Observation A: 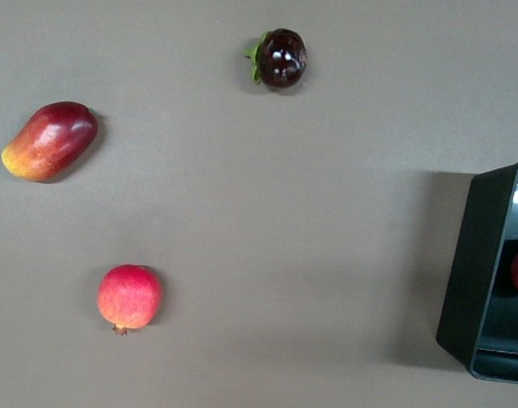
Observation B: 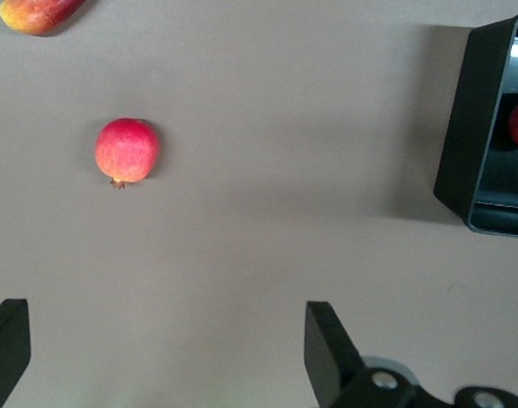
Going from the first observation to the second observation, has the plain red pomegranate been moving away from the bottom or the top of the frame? the bottom
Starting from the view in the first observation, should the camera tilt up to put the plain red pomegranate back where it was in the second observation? no
